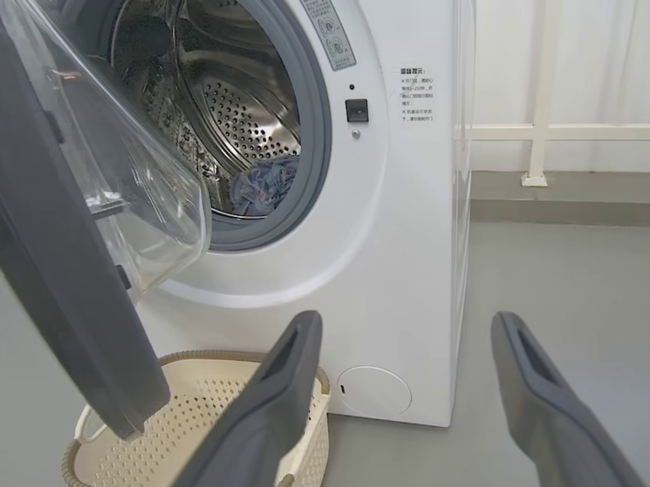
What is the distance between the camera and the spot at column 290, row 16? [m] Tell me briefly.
About 0.388 m from the camera.

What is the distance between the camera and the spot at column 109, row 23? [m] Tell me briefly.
About 0.489 m from the camera.

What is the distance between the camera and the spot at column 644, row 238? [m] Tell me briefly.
About 0.933 m from the camera.

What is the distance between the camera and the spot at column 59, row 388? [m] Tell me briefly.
About 0.799 m from the camera.

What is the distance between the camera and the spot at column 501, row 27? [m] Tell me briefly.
About 0.968 m from the camera.

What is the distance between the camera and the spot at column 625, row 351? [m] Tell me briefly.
About 0.627 m from the camera.

